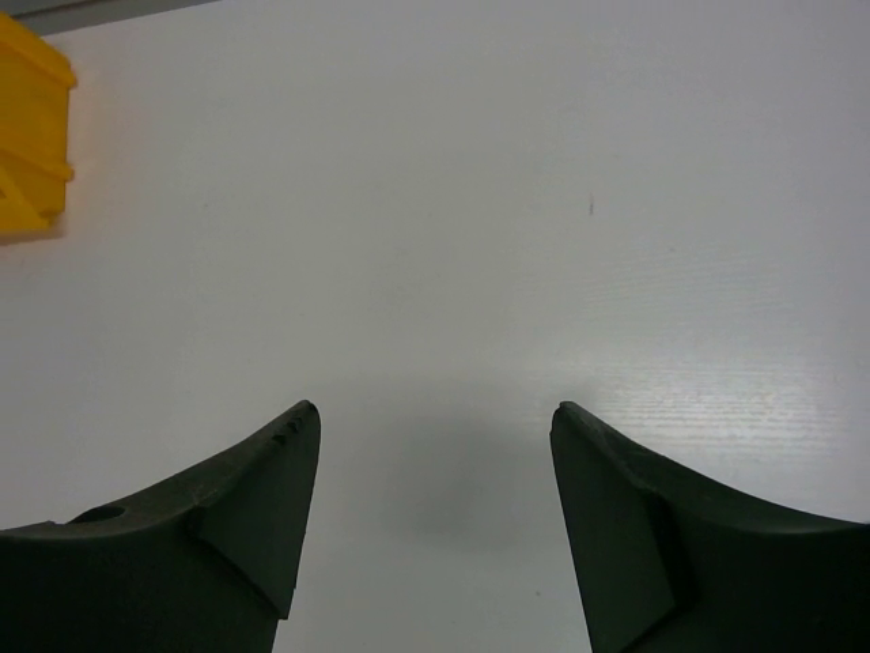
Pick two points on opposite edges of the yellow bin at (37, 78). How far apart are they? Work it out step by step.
Actual span ≈ 16.2 cm
Edge pixels: (38, 37), (38, 230)
Apparent span = 230 - 37 = 193 px
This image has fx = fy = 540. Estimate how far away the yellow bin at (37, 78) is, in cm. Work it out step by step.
Distance = focal length × actual span / apparent span = 540 × 16.2 / 193 = 45.3 cm
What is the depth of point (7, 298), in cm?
45.3
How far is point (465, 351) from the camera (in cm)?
35.6
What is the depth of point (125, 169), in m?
0.444
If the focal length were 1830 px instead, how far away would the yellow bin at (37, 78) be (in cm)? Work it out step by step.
Distance = focal length × actual span / apparent span = 1830 × 16.2 / 193 = 153.6 cm
